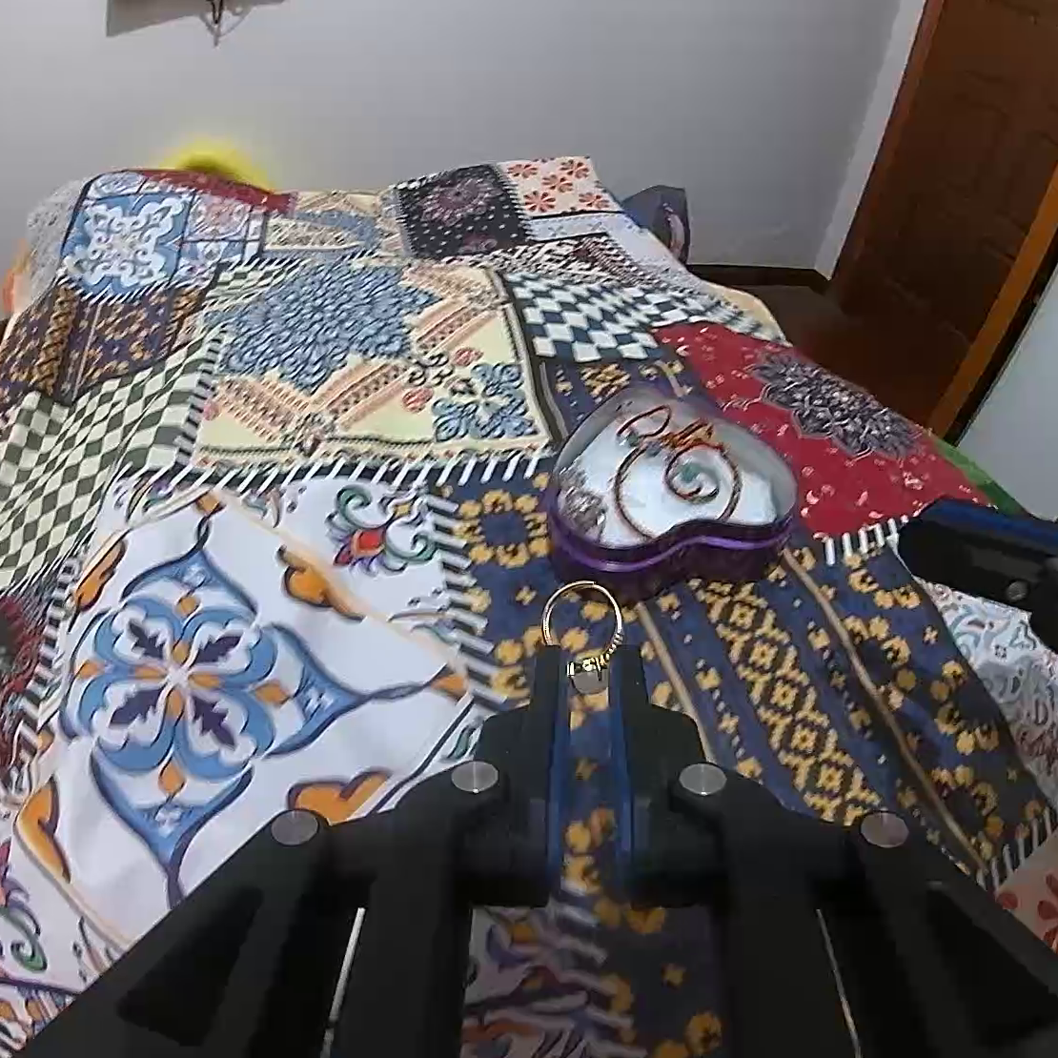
[request] How wide is the purple heart-shaped jewelry box located at (699, 447) from the gripper's point of view? Measure in cm. No need to be exact.
[reply] about 9 cm
[request] Depth-wise, which is further back, the patterned bedspread located at (254, 576) or the purple heart-shaped jewelry box located at (699, 447)?
[reply] the purple heart-shaped jewelry box
[request] How far from the purple heart-shaped jewelry box located at (699, 447) is the patterned bedspread located at (254, 576)? Measure in cm. No need to be exact.
[reply] about 19 cm
